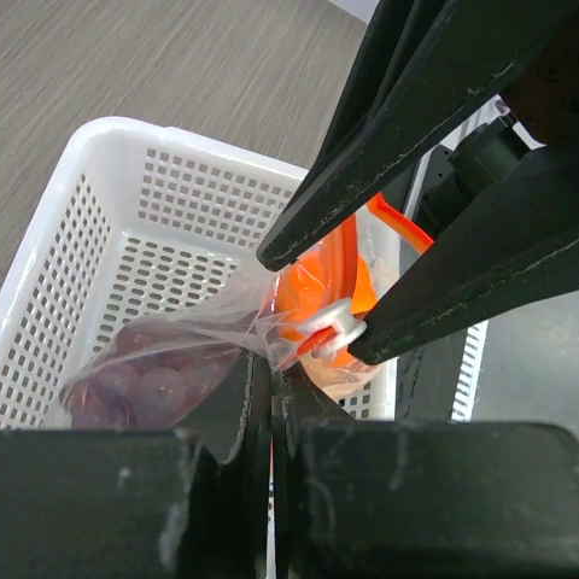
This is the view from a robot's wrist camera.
If you want to line up with the white slider at (335, 316), is it a left or a right move? Tell me briefly. Answer: Right, judging by the image.
